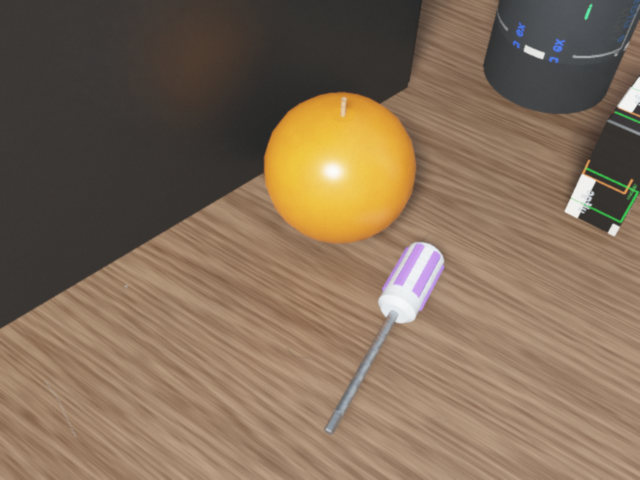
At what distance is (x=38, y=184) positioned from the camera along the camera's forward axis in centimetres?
30.2

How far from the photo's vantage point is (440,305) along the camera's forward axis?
355mm

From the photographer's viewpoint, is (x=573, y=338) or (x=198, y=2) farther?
(x=573, y=338)

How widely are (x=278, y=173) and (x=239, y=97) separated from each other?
51 millimetres

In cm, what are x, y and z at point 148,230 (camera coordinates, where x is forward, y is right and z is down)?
(37.2, -9.5, -0.5)

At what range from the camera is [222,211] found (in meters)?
0.393

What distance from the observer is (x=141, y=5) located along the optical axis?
282 mm

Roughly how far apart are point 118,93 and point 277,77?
0.319 feet

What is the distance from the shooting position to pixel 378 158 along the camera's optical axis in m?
0.328

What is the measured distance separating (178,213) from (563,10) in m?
0.254

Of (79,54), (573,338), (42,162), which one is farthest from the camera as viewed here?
(573,338)

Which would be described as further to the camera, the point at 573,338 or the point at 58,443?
the point at 573,338

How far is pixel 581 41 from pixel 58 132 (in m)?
0.305

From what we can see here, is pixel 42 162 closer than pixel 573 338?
Yes

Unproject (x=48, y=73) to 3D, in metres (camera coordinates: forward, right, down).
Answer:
(0.271, -0.109, -0.067)

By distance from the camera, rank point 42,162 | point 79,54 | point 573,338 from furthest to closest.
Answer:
point 573,338 → point 42,162 → point 79,54

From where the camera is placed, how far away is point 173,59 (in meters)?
0.311

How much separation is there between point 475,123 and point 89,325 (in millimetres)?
271

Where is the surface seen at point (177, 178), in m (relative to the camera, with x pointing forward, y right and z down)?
(0.363, -0.077, -0.033)

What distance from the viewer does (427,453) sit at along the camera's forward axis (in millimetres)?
305

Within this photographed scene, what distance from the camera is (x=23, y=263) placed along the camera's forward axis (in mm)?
324

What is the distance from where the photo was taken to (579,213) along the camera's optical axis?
0.391 m
